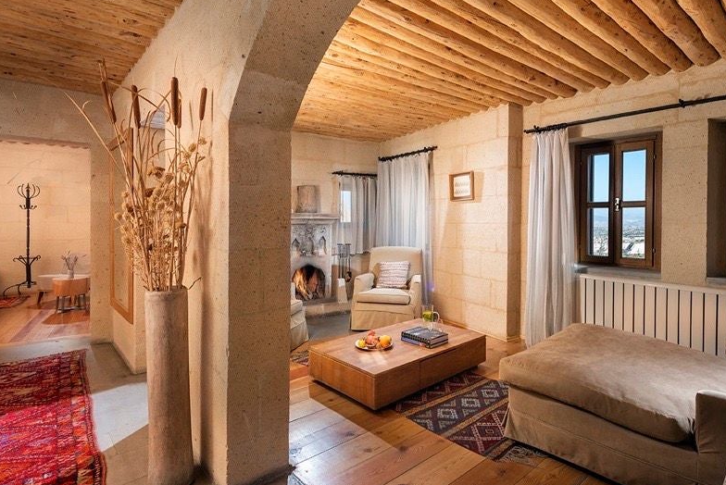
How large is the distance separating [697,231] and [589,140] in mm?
1266

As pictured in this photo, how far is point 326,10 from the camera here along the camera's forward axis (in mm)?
1479

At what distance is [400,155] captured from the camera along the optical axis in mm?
5408

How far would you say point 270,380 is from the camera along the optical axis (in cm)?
195

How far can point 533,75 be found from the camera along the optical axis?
3182mm

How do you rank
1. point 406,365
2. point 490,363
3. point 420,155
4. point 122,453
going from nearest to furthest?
point 122,453 → point 406,365 → point 490,363 → point 420,155

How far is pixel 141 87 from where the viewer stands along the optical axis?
3.03 meters

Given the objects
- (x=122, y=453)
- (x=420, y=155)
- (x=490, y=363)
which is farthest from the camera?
(x=420, y=155)

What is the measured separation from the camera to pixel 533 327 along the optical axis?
380 cm

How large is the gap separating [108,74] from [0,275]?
16.1 ft

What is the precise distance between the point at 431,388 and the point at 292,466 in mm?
1241

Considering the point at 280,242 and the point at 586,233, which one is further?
the point at 586,233

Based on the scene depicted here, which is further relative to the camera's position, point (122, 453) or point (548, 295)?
point (548, 295)

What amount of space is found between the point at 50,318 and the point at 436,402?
500 centimetres

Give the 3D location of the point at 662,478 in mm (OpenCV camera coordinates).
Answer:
(1332, 1043, 1698)

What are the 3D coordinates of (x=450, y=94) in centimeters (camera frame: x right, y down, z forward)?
(86, -144, 373)

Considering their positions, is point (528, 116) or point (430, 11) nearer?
point (430, 11)

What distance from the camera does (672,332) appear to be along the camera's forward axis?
2994 millimetres

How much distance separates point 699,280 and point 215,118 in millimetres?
3559

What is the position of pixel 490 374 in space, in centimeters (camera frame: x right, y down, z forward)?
(105, 108, 322)

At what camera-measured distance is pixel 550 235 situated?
3.67m

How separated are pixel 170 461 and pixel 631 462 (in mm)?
2118

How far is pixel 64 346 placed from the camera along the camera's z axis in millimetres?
4170
